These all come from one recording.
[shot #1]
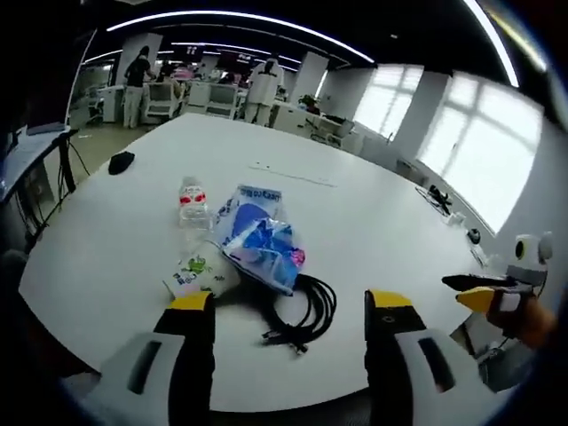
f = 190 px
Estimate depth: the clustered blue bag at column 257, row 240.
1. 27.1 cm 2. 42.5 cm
1

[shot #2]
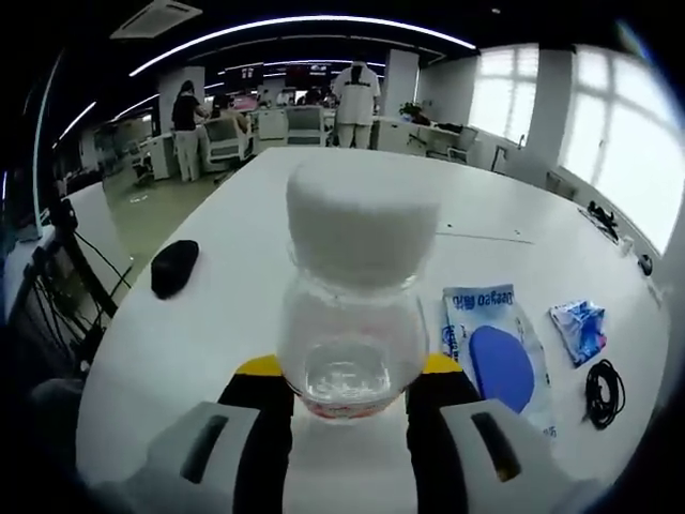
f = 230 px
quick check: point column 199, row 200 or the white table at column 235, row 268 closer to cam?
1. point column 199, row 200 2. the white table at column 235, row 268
2

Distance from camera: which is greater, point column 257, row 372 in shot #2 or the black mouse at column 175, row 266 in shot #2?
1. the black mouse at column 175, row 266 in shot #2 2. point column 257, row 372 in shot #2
1

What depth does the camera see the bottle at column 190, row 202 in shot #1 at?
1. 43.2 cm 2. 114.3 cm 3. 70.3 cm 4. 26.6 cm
4

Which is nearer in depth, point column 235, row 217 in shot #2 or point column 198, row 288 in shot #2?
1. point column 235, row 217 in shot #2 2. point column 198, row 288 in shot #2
2

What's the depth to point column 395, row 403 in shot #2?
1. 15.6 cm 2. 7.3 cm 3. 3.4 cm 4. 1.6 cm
1

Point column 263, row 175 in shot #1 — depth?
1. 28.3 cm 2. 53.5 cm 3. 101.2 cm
2

